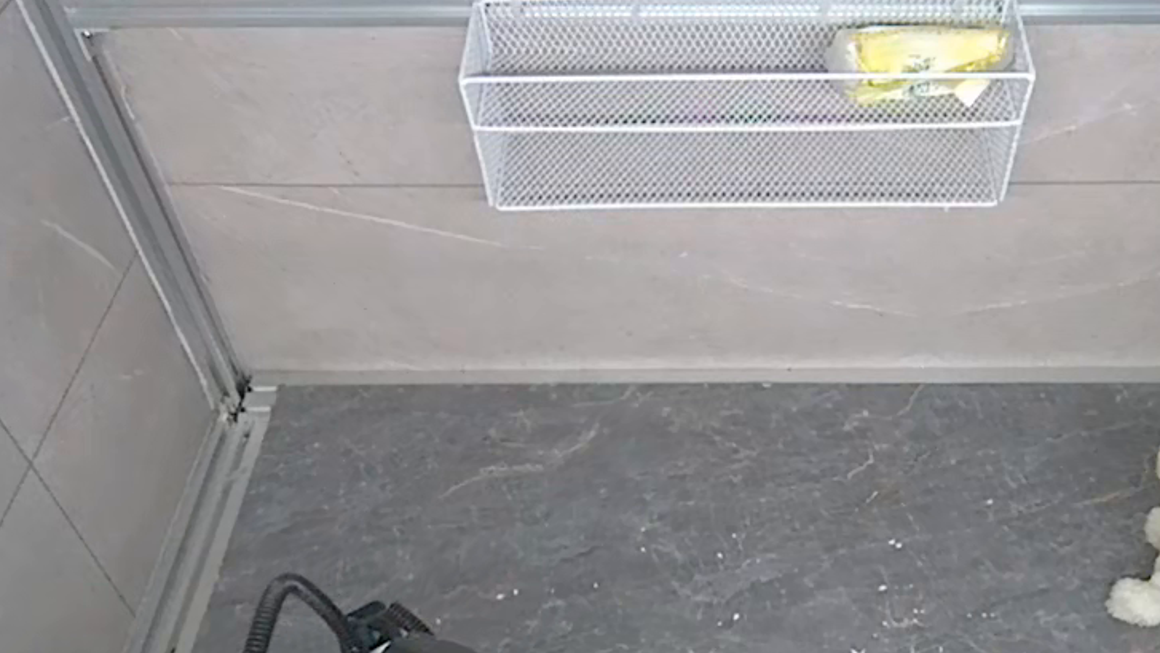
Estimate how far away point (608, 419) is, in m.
1.20
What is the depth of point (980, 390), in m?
1.23
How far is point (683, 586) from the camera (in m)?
1.07
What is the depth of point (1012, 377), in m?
1.25
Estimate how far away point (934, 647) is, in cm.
102.7
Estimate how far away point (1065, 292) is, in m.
1.19
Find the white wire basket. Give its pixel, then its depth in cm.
(827, 99), 91.3 cm
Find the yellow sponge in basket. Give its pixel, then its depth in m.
(879, 59), 0.872 m
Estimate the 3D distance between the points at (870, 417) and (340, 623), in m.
0.69
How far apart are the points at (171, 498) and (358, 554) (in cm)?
24.9
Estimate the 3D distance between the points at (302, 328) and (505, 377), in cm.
21.5
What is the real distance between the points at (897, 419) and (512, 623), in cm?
44.5
